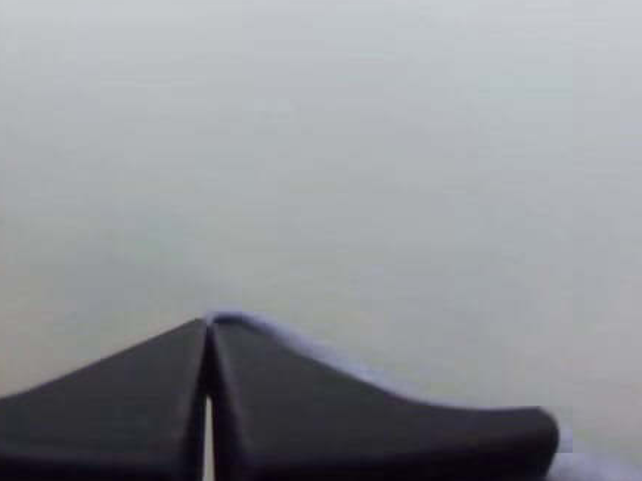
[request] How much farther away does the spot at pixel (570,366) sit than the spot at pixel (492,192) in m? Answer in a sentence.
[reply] That's about 0.07 meters.
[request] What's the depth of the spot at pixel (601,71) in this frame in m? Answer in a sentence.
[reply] The depth is 0.44 meters.
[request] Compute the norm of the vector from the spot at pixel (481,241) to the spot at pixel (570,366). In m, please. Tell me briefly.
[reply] ~0.22 meters
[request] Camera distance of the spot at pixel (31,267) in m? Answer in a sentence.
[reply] I'd estimate 0.48 meters.
